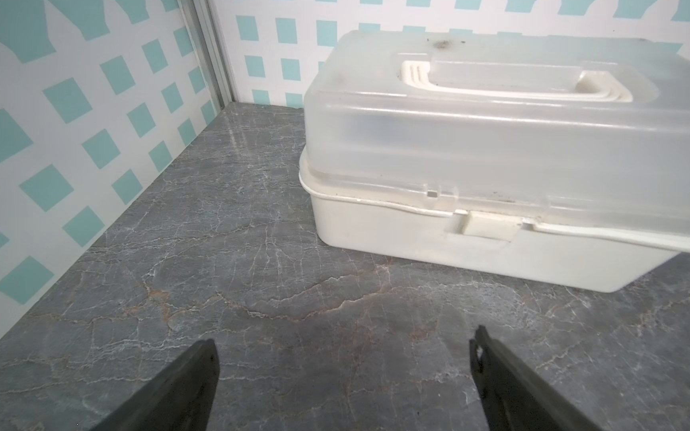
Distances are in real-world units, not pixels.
Tell me the distance between pixel x=414, y=377 and pixel x=423, y=21. Roughly is fine. Answer: 38 cm
closest to cam between pixel x=414, y=377 and pixel x=423, y=21? Answer: Pixel x=414, y=377
what is distance of pixel x=116, y=134 to the camera
Roughly is fine. Answer: 29 cm
Which has more distance from the camera: pixel x=306, y=247 or pixel x=275, y=416? Answer: Pixel x=306, y=247
Measure the straight-line distance from pixel x=306, y=247 to pixel x=394, y=282. Roughly is fine. Answer: 8 cm
